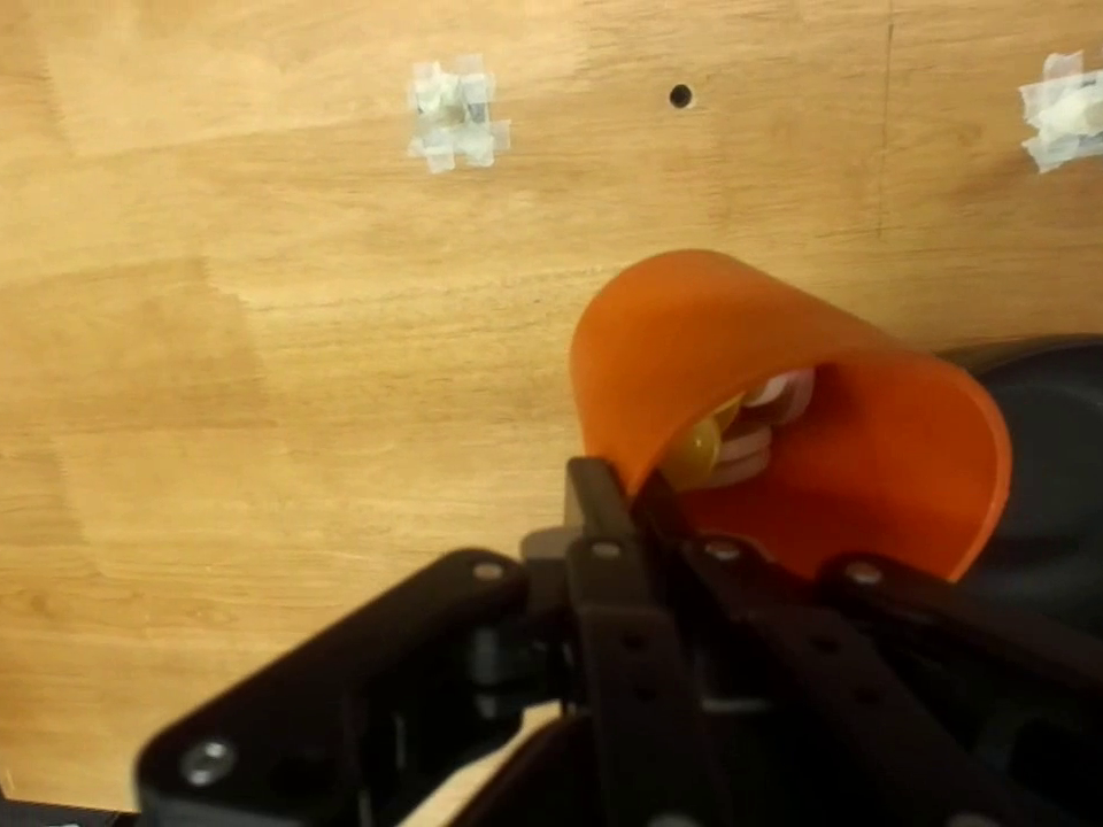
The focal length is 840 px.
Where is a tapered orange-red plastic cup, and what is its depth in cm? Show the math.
Pixel: (885, 480)
Endpoints: (578, 326), (992, 531)
Size in the image = sqrt((992 - 578)^2 + (531 - 326)^2) = 462 px
Real size ≈ 10.0 cm
Distance = focal length * real size / size in the image = 840 * 10.0 / 462 = 18.2 cm
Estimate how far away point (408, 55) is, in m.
0.38
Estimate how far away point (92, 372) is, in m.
0.49
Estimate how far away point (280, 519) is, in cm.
49.4
